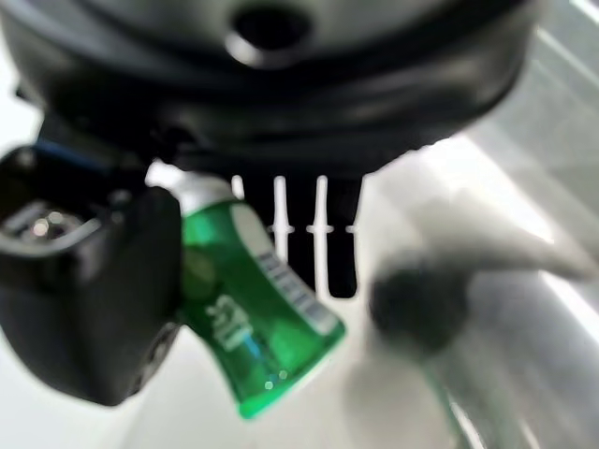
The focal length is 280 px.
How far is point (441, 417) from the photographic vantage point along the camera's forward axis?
141mm

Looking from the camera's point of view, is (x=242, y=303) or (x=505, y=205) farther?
(x=505, y=205)

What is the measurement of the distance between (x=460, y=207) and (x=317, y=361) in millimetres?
132

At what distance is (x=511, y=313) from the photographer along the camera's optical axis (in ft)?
0.452

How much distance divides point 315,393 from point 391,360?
2.40 inches

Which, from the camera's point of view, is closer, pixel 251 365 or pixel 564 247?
pixel 251 365

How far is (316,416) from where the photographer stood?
185 mm

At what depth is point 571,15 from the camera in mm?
149

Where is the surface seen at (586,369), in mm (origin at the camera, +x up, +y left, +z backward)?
(-57, -121, -116)

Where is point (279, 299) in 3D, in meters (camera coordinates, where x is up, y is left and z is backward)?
(-0.021, 0.006, -0.091)

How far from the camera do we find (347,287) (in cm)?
15.2

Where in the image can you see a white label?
(291, 284)

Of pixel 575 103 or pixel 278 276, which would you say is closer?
pixel 278 276

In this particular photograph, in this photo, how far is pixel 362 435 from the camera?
15.9 centimetres

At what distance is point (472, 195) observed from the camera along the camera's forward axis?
6.50 inches

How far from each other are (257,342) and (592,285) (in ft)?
0.478

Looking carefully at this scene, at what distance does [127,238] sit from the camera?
53 millimetres

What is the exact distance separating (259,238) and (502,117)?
0.165 meters
